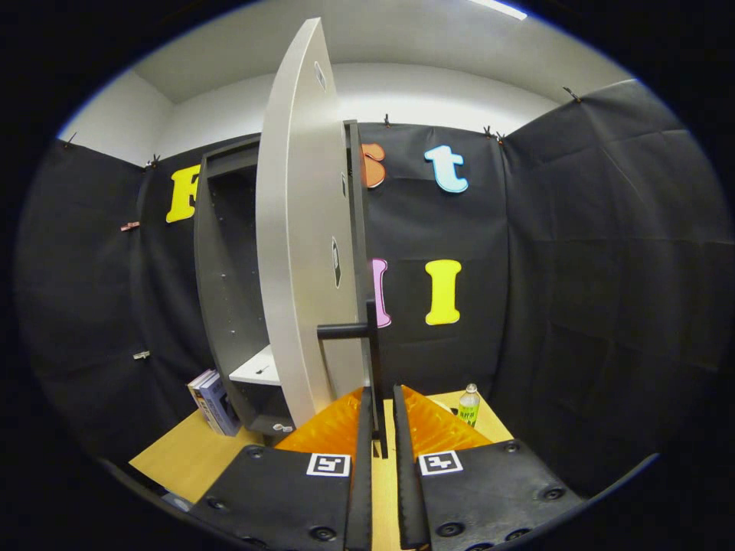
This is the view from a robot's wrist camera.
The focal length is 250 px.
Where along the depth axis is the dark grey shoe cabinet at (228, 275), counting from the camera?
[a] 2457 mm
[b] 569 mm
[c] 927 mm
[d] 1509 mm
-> [b] 569 mm
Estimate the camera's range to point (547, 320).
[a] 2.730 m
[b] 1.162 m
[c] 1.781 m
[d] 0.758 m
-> [d] 0.758 m
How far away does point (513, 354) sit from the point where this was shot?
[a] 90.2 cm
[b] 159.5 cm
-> [a] 90.2 cm
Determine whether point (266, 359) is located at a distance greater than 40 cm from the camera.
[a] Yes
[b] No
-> [a] Yes
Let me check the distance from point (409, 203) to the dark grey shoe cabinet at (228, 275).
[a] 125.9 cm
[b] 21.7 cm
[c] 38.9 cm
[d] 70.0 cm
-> [d] 70.0 cm
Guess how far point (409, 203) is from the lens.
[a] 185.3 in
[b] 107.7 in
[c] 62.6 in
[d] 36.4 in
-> [d] 36.4 in
